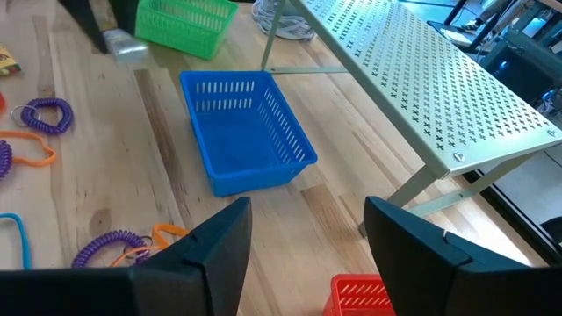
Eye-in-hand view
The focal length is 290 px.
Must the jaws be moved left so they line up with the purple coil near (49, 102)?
Yes.
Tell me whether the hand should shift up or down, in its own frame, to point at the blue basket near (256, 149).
down
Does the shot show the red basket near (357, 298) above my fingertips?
No.
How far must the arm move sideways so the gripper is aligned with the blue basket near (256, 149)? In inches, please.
1.9 left
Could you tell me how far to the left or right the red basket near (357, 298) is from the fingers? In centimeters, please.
5.1 right
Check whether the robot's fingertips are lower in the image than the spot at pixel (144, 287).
No.
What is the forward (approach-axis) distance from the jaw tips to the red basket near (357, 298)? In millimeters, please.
94
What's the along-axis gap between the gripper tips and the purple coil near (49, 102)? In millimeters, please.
214
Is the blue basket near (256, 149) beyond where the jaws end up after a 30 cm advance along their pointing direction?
No.
